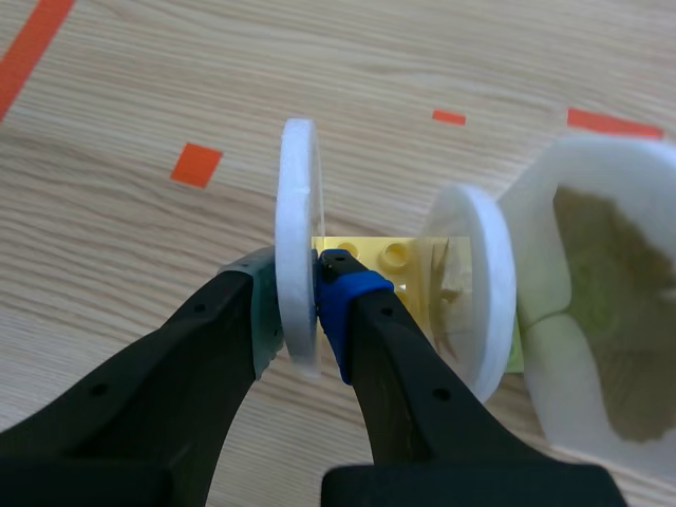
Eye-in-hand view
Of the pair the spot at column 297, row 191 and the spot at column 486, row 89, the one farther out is the spot at column 486, row 89.
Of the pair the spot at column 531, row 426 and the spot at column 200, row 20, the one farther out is the spot at column 200, row 20.
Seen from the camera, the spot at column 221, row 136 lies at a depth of 19.8 centimeters.
